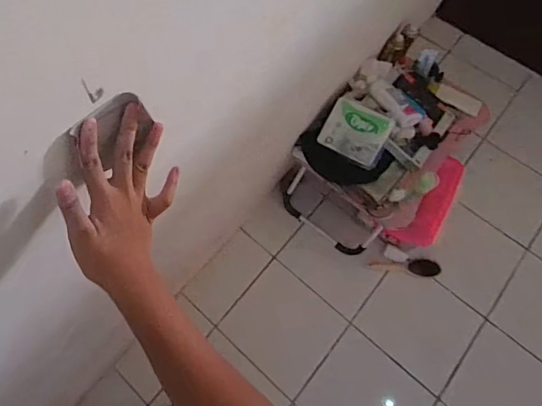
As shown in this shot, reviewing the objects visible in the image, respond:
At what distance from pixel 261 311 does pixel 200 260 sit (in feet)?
0.973

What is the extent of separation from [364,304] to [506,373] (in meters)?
0.469

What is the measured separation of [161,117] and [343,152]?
0.665 meters

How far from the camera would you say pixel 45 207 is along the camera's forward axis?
0.428m

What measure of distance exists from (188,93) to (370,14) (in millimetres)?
705

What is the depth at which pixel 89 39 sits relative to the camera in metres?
1.381

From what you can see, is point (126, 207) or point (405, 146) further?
point (405, 146)

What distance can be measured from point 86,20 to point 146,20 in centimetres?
20.4

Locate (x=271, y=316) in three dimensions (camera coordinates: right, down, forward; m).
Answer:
(-0.015, 0.419, 1.768)

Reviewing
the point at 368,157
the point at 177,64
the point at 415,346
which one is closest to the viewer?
the point at 368,157

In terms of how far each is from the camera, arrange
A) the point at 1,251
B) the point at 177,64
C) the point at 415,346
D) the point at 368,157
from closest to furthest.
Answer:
1. the point at 1,251
2. the point at 368,157
3. the point at 177,64
4. the point at 415,346

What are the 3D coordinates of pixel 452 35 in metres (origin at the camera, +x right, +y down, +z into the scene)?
(0.768, -0.737, 2.055)

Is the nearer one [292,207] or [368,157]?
[368,157]

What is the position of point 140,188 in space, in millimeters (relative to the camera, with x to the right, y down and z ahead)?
(-136, -15, 452)

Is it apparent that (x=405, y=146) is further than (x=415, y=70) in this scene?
No

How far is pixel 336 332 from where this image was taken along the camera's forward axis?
171.7 centimetres

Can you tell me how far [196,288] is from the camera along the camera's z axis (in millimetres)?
1727

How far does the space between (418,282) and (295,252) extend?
41.8cm

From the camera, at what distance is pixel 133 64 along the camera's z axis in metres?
1.490

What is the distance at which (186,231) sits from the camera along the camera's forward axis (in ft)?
5.589

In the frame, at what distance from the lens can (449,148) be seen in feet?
6.569

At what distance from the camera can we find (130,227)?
43.2cm

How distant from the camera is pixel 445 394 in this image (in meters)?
1.692
